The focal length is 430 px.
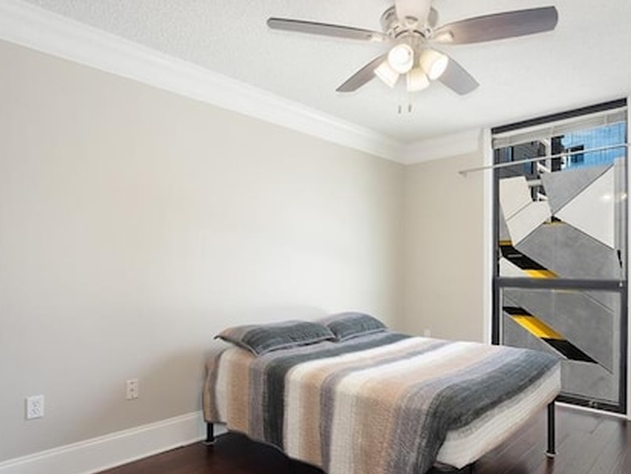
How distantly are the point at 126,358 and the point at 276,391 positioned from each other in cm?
103

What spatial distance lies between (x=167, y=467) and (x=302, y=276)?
1673 mm

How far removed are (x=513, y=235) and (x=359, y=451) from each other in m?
2.77

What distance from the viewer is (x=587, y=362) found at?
3.25m

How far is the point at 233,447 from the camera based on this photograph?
288 cm

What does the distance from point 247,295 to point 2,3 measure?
2.11 m

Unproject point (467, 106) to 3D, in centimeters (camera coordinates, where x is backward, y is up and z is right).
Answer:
(-345, 109, 129)

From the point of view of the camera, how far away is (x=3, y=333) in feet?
7.98

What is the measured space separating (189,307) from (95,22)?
1752 millimetres

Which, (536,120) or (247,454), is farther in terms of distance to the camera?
(536,120)

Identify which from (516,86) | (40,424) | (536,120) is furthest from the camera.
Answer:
(536,120)

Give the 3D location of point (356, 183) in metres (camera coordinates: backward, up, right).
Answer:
(-4.21, 0.52, 0.43)

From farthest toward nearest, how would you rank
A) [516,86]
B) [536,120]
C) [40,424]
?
[536,120] → [516,86] → [40,424]

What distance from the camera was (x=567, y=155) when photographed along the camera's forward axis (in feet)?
11.4

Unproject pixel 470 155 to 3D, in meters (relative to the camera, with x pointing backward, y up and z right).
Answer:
(-4.10, 0.81, 1.57)

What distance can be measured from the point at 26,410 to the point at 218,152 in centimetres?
189

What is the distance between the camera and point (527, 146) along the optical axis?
3757 millimetres

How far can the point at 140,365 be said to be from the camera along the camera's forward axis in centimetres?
284

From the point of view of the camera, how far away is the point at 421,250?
14.7 feet

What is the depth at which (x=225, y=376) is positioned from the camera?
2.76m

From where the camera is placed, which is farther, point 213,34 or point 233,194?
point 233,194

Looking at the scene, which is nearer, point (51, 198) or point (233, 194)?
point (51, 198)

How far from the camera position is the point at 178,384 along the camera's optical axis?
298 centimetres
